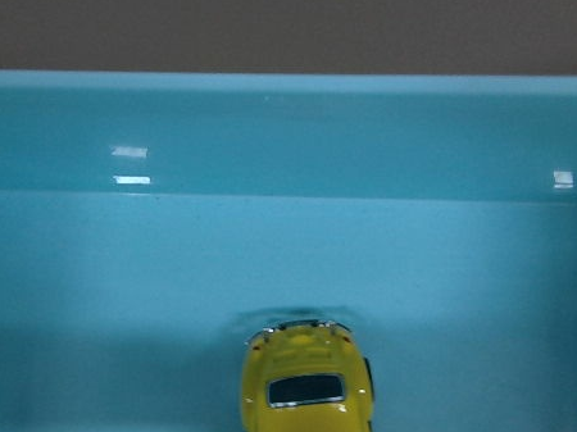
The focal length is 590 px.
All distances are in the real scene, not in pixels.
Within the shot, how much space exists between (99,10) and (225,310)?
0.14m

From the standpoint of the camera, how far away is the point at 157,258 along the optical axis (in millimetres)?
235

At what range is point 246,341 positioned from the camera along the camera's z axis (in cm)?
22.8

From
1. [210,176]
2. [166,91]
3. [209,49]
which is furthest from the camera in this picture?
[209,49]

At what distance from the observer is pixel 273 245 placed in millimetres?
235

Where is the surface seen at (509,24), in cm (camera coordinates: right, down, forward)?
(9.2, -8.0, 25.2)

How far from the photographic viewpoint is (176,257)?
0.23m

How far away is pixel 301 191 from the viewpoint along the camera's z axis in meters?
0.23

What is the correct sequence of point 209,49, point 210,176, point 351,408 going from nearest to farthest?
point 351,408 → point 210,176 → point 209,49

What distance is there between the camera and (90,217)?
0.24 metres

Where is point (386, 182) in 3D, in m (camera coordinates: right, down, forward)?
(0.036, -0.012, 0.220)

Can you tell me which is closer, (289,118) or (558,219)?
(289,118)

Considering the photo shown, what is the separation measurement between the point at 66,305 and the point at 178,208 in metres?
0.06

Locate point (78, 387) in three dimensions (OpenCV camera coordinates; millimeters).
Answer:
(-81, 66, 227)

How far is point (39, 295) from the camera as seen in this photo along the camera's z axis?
23.3cm

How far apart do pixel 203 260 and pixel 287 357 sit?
5.5 centimetres

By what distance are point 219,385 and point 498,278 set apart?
114 millimetres

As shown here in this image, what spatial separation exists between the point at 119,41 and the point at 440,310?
17.4cm

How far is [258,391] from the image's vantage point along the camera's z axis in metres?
0.20

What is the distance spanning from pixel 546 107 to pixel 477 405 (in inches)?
4.87

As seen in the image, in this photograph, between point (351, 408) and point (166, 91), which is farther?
point (351, 408)

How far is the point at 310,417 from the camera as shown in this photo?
19.3 centimetres

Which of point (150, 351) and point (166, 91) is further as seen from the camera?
point (150, 351)
